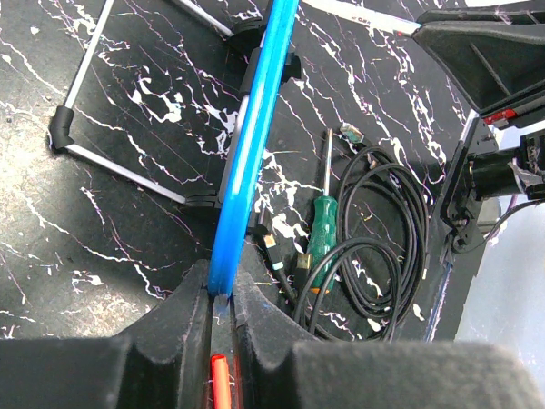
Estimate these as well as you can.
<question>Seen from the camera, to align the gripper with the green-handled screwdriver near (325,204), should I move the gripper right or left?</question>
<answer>right</answer>
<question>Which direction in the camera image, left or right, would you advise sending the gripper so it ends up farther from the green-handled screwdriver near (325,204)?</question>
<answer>left</answer>
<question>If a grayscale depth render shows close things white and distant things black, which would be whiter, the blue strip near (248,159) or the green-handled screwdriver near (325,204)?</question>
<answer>the blue strip</answer>
